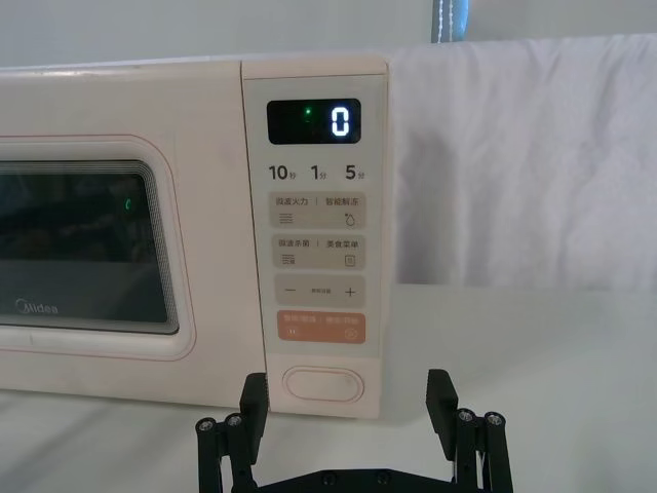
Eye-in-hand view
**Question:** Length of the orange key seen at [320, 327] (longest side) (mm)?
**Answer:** 58 mm

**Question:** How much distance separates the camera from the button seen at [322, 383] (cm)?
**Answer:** 28.3 cm

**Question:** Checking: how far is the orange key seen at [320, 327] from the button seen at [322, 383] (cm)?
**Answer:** 4.6 cm

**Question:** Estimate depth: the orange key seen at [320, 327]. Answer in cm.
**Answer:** 26.7 cm

